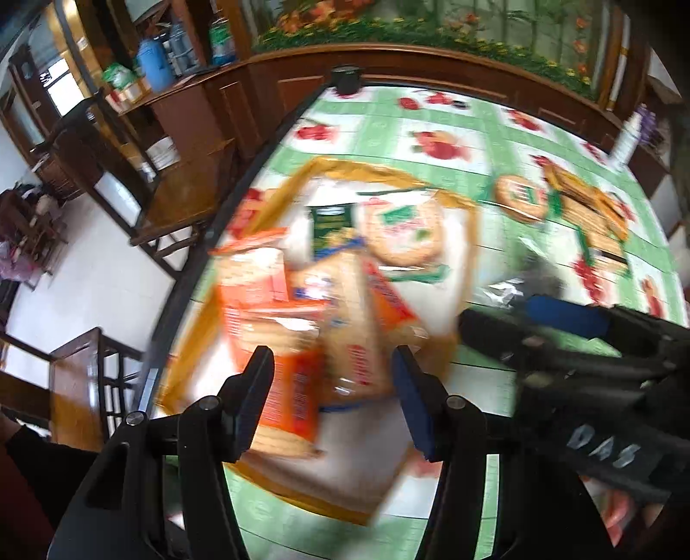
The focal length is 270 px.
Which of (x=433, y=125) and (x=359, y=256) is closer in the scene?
(x=359, y=256)

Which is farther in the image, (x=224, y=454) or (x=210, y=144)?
(x=210, y=144)

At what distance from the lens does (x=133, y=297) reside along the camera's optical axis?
3.770 ft

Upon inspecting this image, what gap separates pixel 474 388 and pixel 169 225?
829mm

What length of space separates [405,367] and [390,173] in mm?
207

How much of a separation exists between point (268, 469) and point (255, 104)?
1.43 meters

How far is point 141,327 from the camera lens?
1055mm

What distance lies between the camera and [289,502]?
0.12 meters

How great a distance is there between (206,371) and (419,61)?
3.978 feet

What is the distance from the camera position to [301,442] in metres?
0.15

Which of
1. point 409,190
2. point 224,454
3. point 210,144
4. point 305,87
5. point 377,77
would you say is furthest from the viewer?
point 210,144

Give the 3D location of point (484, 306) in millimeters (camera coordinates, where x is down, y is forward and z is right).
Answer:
(21, 206, 133)

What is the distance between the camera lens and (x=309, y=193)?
0.27 m

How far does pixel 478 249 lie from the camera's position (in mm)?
235

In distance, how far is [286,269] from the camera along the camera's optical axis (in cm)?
18.5

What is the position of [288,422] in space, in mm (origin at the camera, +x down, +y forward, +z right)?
(91, 154, -28)

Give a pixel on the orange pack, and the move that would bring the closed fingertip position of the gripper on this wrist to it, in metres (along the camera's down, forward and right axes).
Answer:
[289,388], offset (0.031, 0.025, -0.026)

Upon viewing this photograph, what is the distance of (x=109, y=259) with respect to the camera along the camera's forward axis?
1.34 metres
